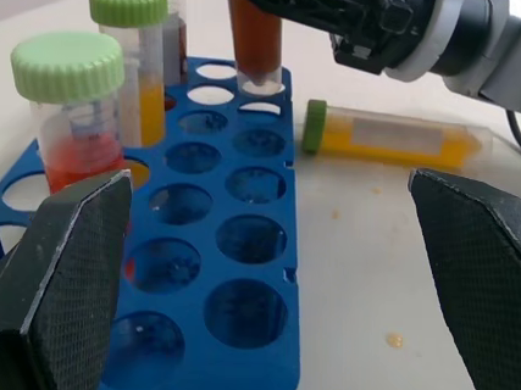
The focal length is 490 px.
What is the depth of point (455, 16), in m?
0.230
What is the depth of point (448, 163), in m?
0.307
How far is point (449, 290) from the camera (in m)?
0.086
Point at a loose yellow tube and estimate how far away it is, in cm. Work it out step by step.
Location: (402, 133)
Endpoints: (304, 125), (476, 154)
Apparent span = √((476 - 304)² + (154 - 125)²) = 174 px
True span ≈ 10.9 cm
Distance from the camera = focal length × true span / apparent span = 490 × 10.9 / 174 = 30.7 cm
